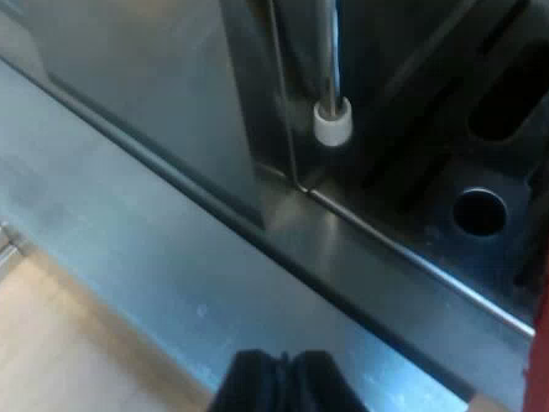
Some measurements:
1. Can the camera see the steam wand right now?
yep
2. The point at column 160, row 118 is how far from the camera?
26.7 cm
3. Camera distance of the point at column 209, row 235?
27.6 cm
